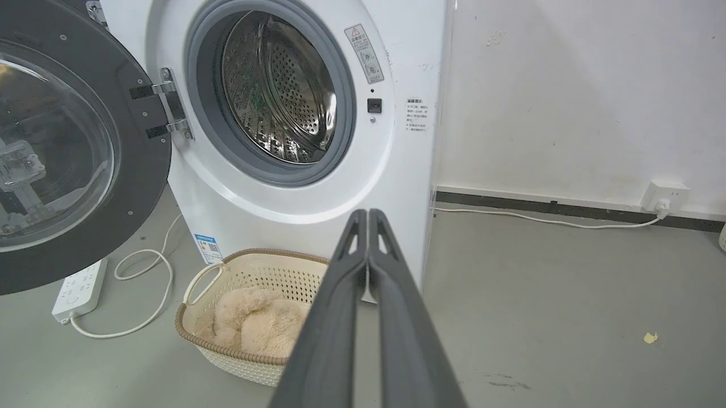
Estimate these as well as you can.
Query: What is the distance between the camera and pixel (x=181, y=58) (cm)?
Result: 50.4cm
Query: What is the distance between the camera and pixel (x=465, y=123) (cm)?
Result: 90.8cm
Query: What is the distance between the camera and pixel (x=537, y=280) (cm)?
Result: 73.0cm
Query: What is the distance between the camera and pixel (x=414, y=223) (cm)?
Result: 50.2cm
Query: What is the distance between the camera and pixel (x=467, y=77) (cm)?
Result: 83.9cm
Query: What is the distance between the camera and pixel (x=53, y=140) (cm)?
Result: 39.5cm
